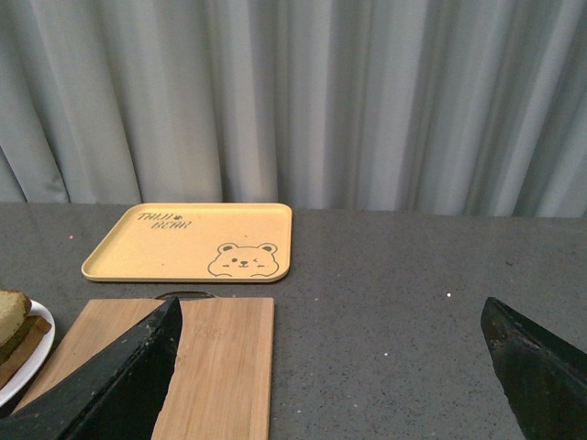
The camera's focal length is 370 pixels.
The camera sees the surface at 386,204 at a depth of 28 inches.
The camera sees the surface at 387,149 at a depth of 26 inches.
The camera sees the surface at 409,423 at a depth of 14 inches.
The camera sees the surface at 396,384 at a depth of 15 inches.
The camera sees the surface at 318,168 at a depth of 27 inches.
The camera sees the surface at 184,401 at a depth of 14 inches.
